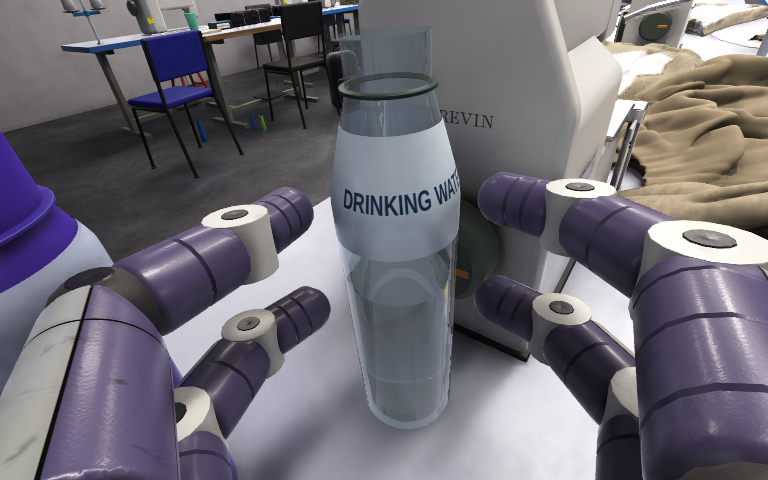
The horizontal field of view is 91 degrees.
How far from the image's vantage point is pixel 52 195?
13.6 cm

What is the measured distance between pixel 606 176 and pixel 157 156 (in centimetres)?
328.7

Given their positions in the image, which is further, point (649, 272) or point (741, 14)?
point (741, 14)

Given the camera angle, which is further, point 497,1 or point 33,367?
point 497,1

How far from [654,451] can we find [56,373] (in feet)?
0.350

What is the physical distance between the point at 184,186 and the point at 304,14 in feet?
5.380

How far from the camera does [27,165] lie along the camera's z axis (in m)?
3.008

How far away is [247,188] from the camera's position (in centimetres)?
236.7

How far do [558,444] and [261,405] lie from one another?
21.7 cm

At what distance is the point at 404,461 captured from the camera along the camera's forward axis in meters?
0.252

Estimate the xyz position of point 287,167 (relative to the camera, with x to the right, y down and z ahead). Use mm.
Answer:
(-666, -500, 2594)

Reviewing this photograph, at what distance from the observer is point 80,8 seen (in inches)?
160.33

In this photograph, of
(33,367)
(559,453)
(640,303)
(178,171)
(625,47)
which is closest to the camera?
(33,367)

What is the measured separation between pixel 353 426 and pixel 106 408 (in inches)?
9.27

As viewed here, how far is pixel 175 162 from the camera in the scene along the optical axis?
282.6 centimetres

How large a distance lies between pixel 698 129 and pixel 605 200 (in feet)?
1.793

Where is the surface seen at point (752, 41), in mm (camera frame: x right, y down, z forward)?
(1201, -647, 1225)

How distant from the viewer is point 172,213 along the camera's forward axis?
216.7cm

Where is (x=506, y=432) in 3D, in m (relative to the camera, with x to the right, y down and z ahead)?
(0.086, 0.134, 0.262)

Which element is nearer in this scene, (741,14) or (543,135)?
(543,135)

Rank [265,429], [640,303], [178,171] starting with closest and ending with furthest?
[640,303], [265,429], [178,171]

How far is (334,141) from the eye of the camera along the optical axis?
294.8 cm

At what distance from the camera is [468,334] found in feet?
1.083
